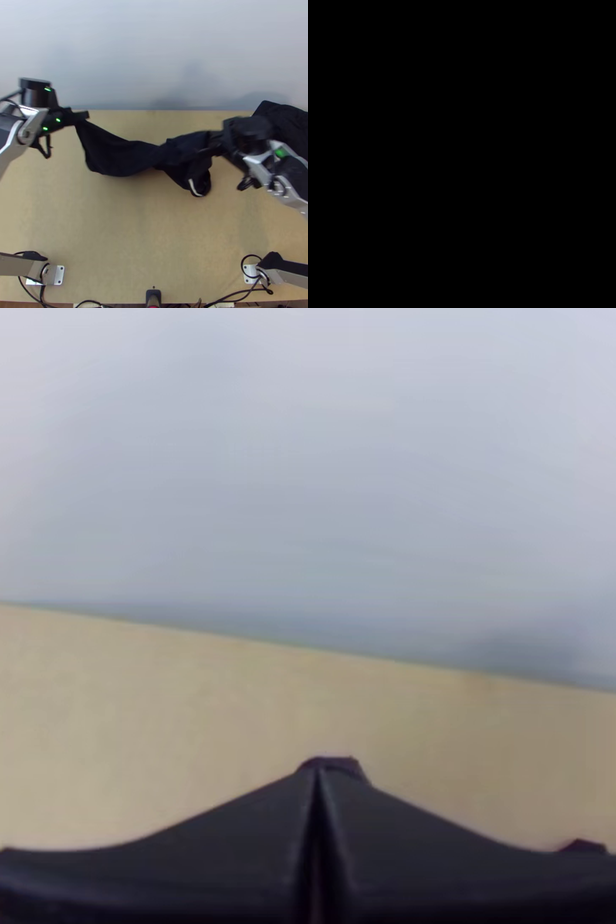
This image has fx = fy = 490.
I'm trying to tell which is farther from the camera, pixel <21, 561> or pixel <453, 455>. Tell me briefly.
Pixel <21, 561>.
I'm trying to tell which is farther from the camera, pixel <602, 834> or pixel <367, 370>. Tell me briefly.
Pixel <602, 834>.
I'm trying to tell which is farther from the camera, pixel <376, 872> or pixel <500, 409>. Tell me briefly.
Pixel <500, 409>.
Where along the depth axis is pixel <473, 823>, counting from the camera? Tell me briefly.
16.0 inches, roughly.
